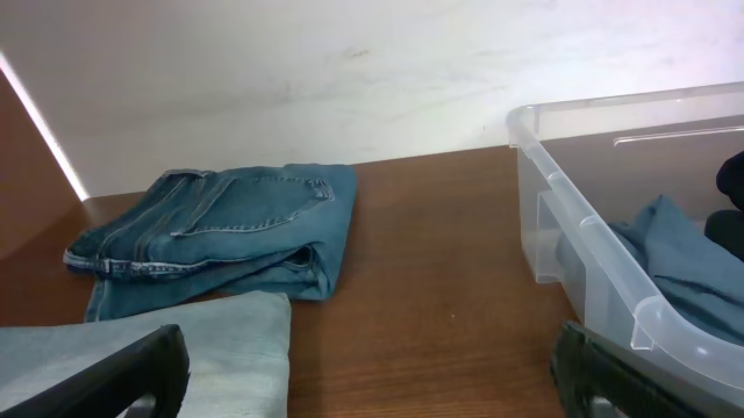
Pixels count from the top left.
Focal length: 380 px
If the centre marker had to be moved to sit on the dark garment at (724,225), should the marker go right or left?
Answer:
right
Which side border of the image, right or left, has more space between it and the blue garment at (236,231)?
Answer:
right
